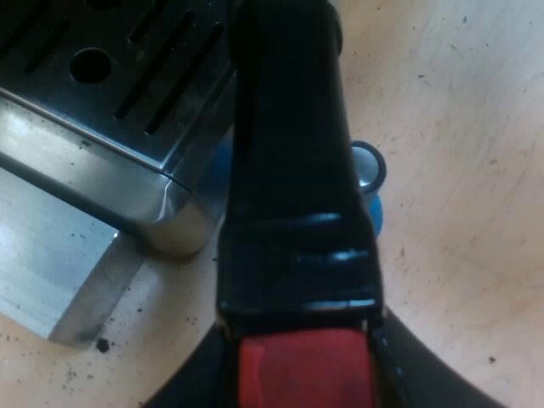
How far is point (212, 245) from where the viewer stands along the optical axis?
0.883 feet

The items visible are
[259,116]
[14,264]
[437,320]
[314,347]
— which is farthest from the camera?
[437,320]

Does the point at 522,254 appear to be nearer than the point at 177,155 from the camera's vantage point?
No

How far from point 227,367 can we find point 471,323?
0.213m

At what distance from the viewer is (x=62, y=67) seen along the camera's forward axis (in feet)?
0.769

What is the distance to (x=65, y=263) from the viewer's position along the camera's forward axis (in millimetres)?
211

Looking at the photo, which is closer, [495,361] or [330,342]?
[330,342]

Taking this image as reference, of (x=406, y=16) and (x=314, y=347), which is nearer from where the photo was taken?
(x=314, y=347)

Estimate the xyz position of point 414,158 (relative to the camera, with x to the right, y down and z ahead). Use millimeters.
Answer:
(77, -33, 293)

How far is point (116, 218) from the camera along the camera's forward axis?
0.724ft

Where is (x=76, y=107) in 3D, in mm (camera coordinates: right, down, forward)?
(-89, -48, 228)

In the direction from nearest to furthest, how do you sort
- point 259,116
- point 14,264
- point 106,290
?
point 259,116, point 14,264, point 106,290

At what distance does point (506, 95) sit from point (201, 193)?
0.197 metres

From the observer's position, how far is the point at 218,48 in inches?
9.54

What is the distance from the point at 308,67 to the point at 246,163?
0.026 meters

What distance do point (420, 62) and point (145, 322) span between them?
21.8 cm

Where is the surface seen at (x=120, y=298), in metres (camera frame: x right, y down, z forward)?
(-0.078, 0.040, 0.255)

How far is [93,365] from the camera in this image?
245 millimetres

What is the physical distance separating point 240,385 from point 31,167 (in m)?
0.179

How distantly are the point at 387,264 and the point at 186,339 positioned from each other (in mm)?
109

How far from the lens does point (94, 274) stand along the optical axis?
0.215 meters

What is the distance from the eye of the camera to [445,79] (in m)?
0.311

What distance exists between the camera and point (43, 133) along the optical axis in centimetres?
22.5
